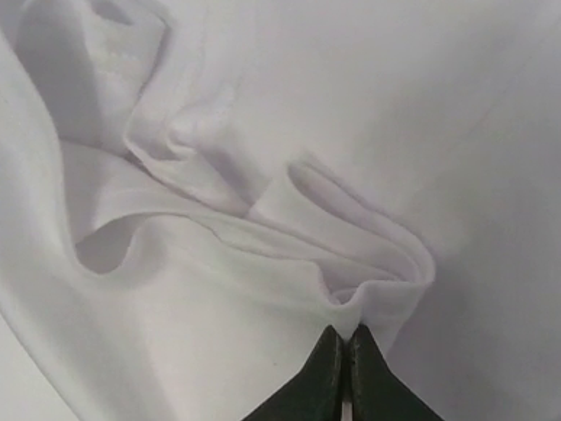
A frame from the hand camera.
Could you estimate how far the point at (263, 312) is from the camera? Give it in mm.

176 millimetres

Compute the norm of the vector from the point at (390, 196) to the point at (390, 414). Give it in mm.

90 millimetres

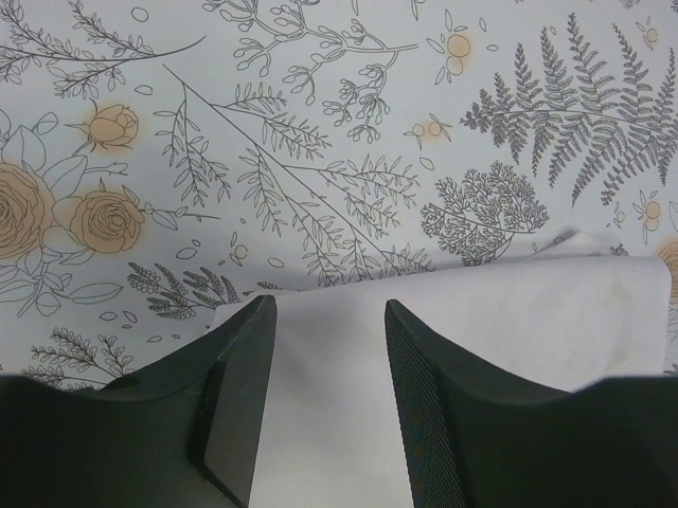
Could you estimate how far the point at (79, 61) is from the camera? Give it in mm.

166 millimetres

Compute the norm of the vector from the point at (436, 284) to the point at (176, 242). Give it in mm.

121 millimetres

